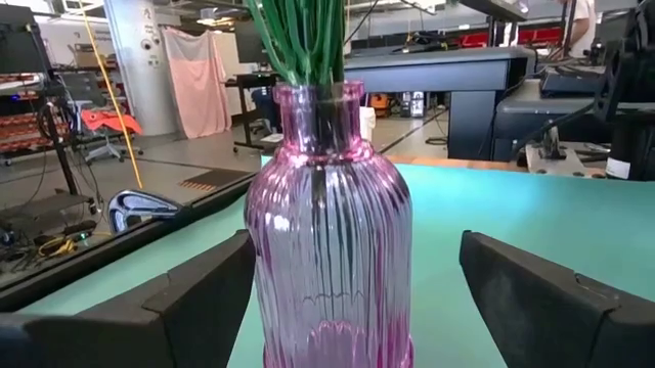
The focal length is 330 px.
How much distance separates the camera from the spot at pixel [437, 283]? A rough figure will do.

20 centimetres

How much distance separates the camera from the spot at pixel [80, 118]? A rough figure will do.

354 centimetres

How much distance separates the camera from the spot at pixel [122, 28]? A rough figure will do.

486 centimetres

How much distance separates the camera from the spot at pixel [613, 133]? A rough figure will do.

27 centimetres

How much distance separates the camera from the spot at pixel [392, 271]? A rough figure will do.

11 centimetres

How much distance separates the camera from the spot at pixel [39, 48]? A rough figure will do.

214 centimetres

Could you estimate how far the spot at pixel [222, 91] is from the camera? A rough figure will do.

536 centimetres

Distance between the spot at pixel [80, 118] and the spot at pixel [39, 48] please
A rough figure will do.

163 centimetres

